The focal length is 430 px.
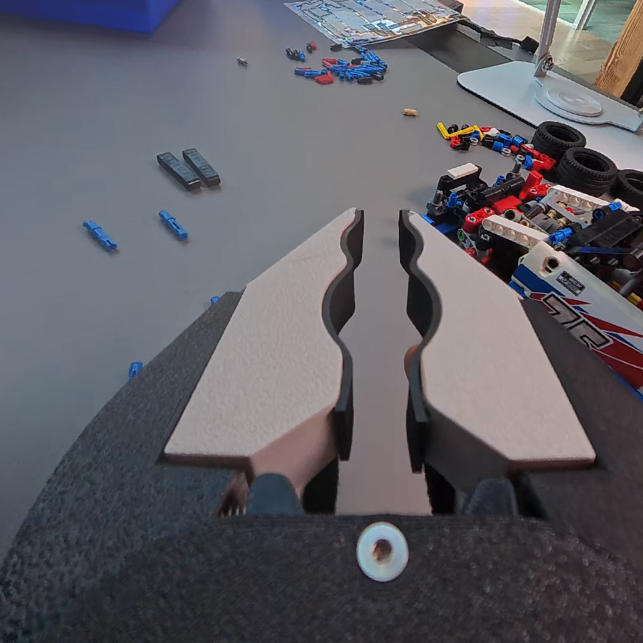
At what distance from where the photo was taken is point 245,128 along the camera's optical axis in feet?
1.06

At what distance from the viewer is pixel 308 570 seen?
0.177 feet

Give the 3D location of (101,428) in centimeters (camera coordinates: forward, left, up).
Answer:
(7.7, 3.3, -1.5)

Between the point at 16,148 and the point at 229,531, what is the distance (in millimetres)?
318

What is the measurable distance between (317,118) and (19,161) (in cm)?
20.3

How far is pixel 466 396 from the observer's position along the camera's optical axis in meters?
0.07

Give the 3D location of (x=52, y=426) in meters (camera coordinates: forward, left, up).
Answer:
(0.184, 0.096, -0.035)

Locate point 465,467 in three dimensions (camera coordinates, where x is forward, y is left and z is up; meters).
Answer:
(0.072, -0.024, -0.023)

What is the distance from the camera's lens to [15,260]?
0.755 feet

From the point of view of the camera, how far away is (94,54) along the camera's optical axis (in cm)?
37.6

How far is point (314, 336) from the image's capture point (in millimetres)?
87

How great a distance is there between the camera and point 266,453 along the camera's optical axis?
0.229 ft

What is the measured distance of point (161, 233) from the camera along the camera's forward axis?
0.25 meters

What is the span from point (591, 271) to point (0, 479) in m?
0.25

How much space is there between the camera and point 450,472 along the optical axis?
7.8cm
